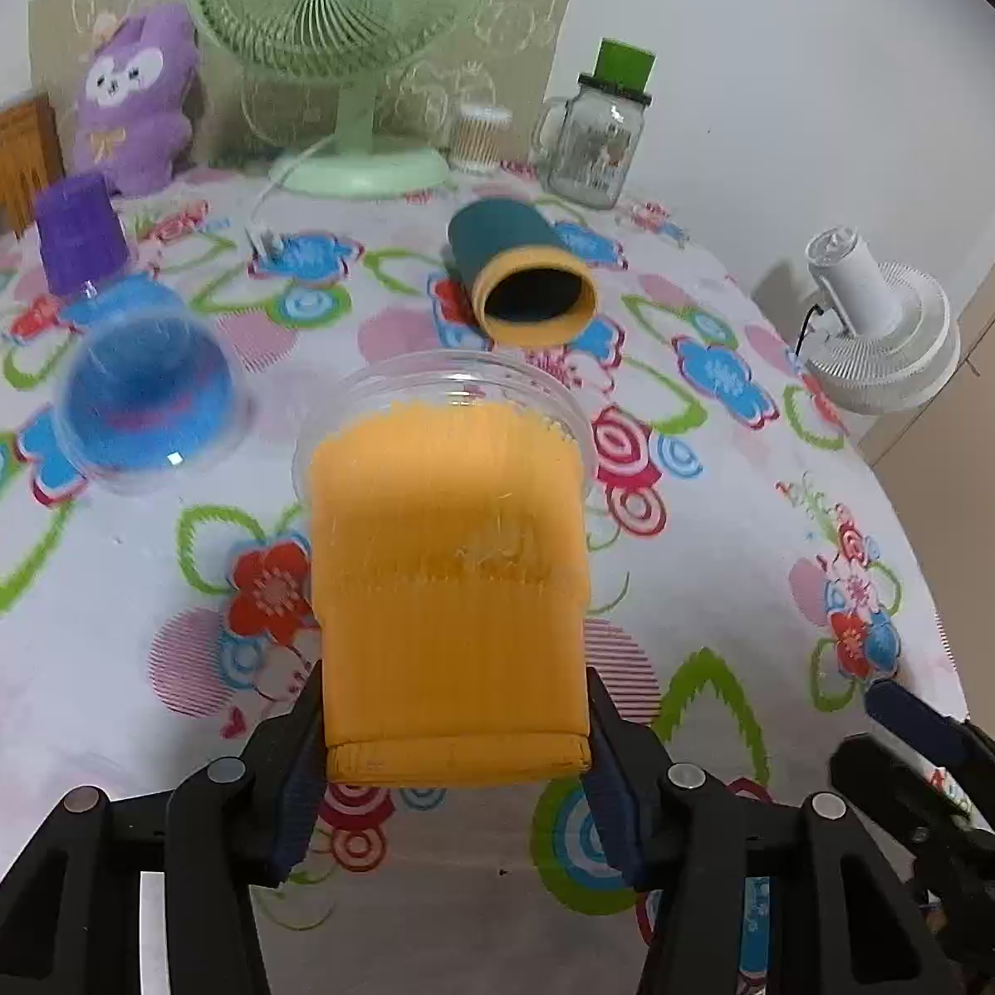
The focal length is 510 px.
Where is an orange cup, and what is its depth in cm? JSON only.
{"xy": [454, 592], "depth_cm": 8.4}
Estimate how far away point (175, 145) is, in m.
0.329
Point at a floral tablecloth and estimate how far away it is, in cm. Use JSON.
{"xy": [31, 626], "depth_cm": 14.6}
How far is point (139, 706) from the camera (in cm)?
14.2
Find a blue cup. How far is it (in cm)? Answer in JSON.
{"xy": [145, 394], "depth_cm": 20.0}
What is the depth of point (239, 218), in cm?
31.9
